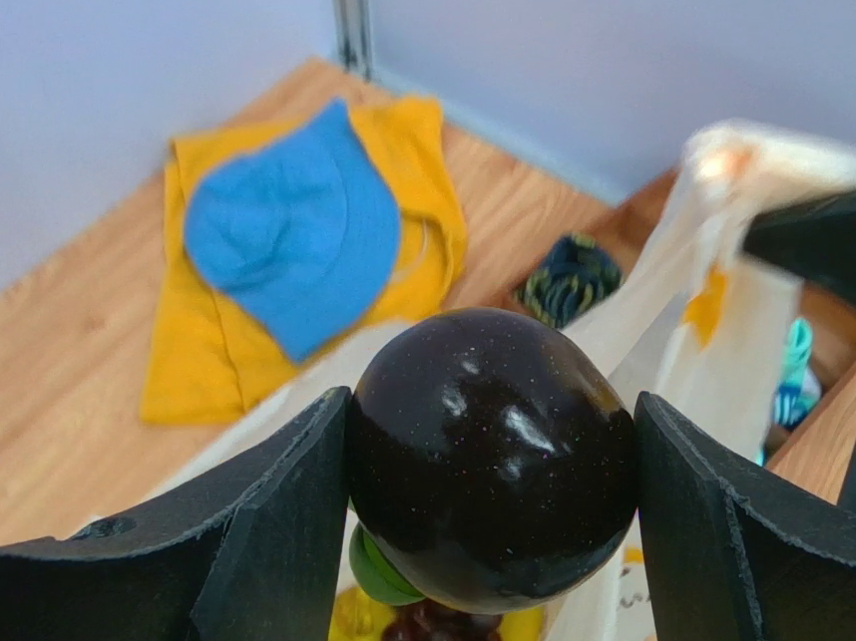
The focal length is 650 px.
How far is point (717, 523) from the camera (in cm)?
9.0
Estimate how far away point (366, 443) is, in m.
0.125
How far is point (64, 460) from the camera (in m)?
0.489
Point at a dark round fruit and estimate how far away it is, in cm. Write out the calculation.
Position in the image: (489, 425)
Opposite edges: (395, 338), (582, 580)
Size in the image = sqrt((582 - 395)**2 + (580 - 338)**2) = 306 px
True size ~ 6.1 cm
Distance = focal length * true size / size in the image = 650 * 6.1 / 306 = 13.0 cm
